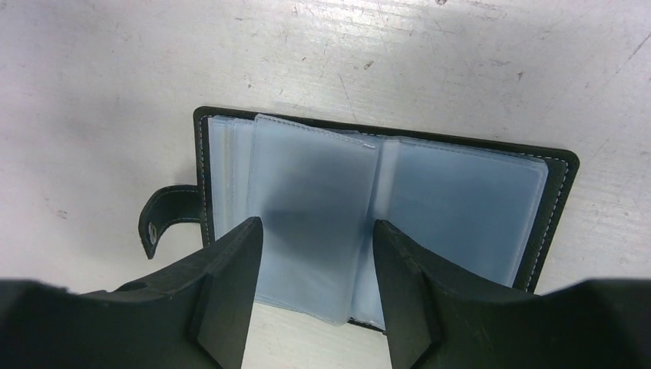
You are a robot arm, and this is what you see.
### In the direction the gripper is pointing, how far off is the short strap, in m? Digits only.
0.014

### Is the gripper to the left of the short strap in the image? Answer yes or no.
No

